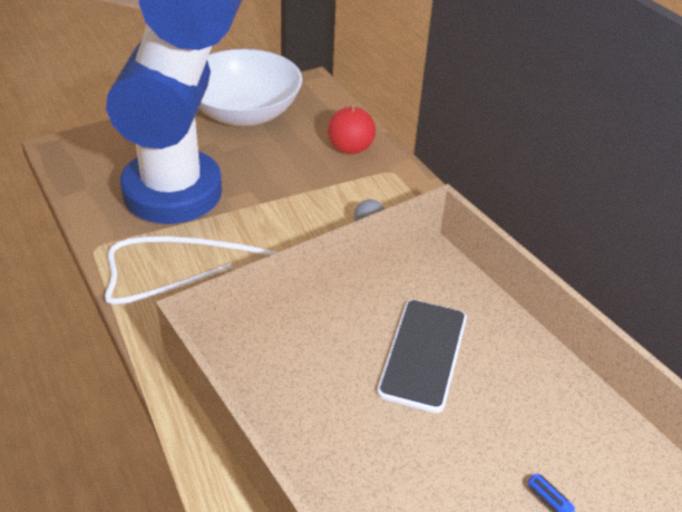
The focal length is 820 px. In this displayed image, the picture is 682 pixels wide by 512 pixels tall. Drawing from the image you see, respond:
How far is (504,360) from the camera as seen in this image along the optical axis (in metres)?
0.924

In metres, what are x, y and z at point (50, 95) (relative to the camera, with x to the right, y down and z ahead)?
(-0.945, -0.522, 2.664)

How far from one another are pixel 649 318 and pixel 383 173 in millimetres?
450

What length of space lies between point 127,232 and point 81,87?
1.820 meters

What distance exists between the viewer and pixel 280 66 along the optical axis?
130.1 centimetres

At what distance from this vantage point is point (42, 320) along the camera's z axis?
194.8 cm

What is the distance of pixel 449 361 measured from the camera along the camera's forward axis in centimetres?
90.9

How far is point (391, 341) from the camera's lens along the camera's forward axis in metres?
0.938

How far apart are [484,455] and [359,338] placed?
197 mm

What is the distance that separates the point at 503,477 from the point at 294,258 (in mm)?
331

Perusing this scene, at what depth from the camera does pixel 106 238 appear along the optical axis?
1054mm

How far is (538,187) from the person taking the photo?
1346 mm

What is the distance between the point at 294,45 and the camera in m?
2.628

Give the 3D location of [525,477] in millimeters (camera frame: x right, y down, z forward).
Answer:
(183, 220, 814)

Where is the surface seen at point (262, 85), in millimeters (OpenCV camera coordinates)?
(-127, -275, 1315)

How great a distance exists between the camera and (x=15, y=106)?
102.66 inches
